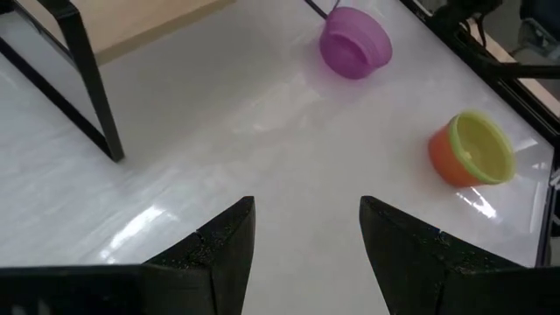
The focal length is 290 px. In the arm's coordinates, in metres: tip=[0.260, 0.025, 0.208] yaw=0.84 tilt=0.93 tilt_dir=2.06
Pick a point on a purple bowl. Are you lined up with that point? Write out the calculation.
Purple bowl: at (354, 43)
Where the gripper would land if lowered vertically: (205, 273)
Offset right in the picture ≈ 0.188 m
Offset up in the picture ≈ 0.359 m
Picture right, in the arm's axes = (cos(yaw), sin(yaw)) = (cos(0.84), sin(0.84)) = (0.667, 0.745)
Picture up, in the arm's axes = (-sin(yaw), cos(yaw)) = (-0.745, 0.667)
Move = offset right × picture right + offset up × picture up = 0.188 × (0.667, 0.745) + 0.359 × (-0.745, 0.667) = (-0.142, 0.380) m
Goal = tip + move = (0.260, 0.025) + (-0.142, 0.380) = (0.118, 0.405) m
Distance to move = √((-0.142)² + 0.380²) = 0.406 m
Lined up (within 0.02 m)? 0.406 ≥ 0.02, so no
